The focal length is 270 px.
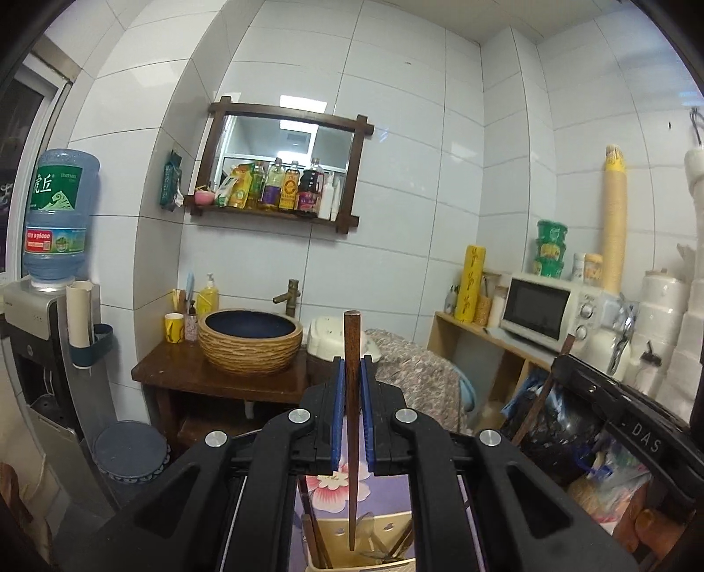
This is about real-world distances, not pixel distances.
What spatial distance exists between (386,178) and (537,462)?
1.296m

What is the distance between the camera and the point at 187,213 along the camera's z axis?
0.986 m

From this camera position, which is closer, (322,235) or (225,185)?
(225,185)

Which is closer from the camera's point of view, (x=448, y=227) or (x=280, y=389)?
(x=280, y=389)

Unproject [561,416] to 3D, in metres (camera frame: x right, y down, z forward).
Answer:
(0.633, 0.368, 0.578)

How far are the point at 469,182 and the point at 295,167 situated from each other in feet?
3.033

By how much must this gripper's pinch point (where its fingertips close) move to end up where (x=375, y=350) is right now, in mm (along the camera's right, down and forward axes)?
(70, 141, 719)

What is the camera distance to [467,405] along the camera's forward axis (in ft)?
3.589

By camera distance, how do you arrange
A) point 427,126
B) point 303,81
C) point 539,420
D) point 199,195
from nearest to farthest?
point 539,420, point 199,195, point 303,81, point 427,126

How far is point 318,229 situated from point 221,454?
1150 mm

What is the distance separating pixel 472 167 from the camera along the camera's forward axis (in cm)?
128.4

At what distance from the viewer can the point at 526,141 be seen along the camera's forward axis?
0.966 m

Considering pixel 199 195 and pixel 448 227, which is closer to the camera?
pixel 199 195

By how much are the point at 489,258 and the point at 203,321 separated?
130.8 centimetres

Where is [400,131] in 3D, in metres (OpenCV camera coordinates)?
(0.234, -0.816, 1.154)

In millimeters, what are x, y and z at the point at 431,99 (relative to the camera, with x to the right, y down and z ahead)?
(431, -1079, 1155)

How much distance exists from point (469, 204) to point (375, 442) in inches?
58.97

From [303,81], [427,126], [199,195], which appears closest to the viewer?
[199,195]

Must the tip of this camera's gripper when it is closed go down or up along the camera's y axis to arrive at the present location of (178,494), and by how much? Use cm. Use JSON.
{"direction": "down", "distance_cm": 1.7}

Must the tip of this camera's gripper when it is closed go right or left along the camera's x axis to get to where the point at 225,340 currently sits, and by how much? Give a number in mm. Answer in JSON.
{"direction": "left", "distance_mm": 375}

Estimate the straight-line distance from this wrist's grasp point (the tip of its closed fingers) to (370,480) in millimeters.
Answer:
458

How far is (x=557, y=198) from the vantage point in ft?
3.395

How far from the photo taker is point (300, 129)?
1.048 metres

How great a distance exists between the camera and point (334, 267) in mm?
1201

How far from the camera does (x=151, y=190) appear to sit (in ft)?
2.113

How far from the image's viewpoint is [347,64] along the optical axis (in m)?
1.016

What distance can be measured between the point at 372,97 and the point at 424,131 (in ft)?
1.066
